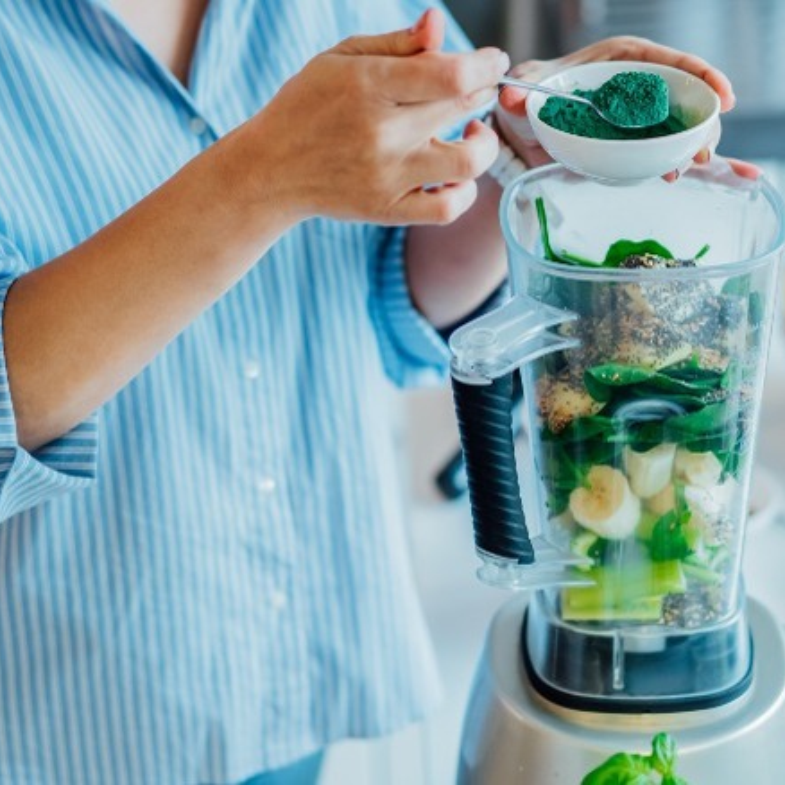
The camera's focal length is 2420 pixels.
Quick one: is the clear plastic pitcher under 0.07m wide?
A) Yes
B) No
B
Which spans more at its longest, the clear plastic pitcher or the small white bowl at (631, 151)?
A) the small white bowl
B) the clear plastic pitcher
B
Kindly provide the distance between the metal spoon at (574, 99) and the black rubber grip at (491, 468).
A) 0.2m
B) 0.3m
A
Quick one: is the black rubber grip under 0.05m wide?
A) No
B) Yes
B
